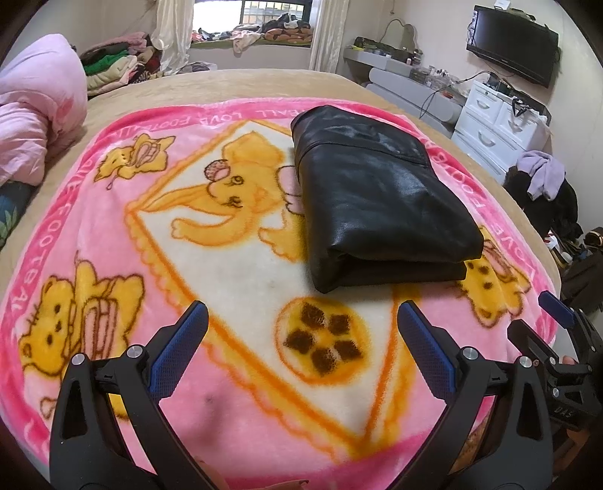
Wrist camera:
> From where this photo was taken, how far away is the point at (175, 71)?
161.9 centimeters
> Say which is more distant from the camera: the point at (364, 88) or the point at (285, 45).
The point at (285, 45)
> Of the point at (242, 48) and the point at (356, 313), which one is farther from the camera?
The point at (242, 48)
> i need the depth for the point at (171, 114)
53.3 centimeters
